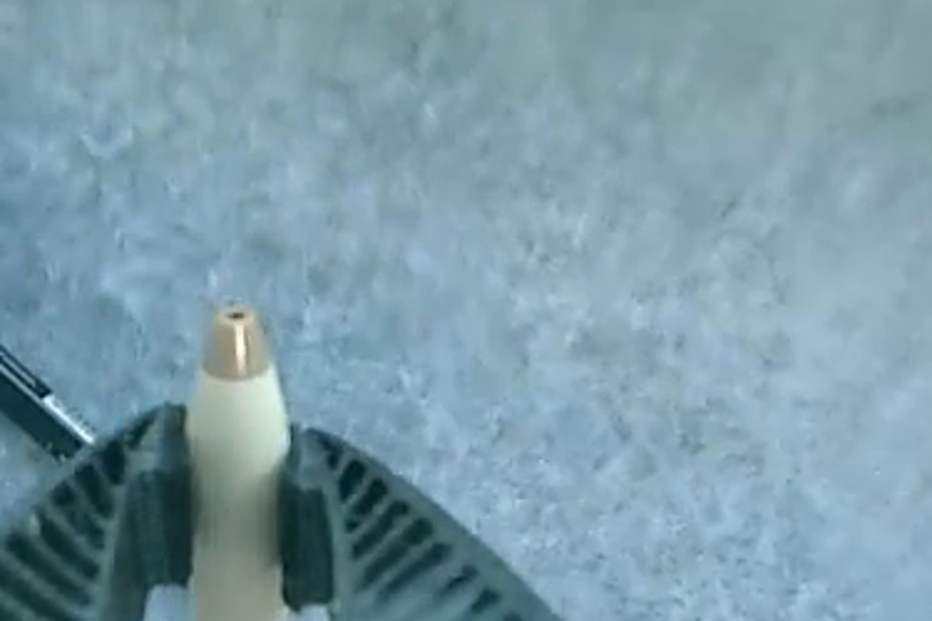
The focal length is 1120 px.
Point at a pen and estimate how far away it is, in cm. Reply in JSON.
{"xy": [237, 473], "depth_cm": 12.4}
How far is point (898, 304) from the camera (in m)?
0.271
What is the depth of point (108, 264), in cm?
26.2
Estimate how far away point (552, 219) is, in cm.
27.0
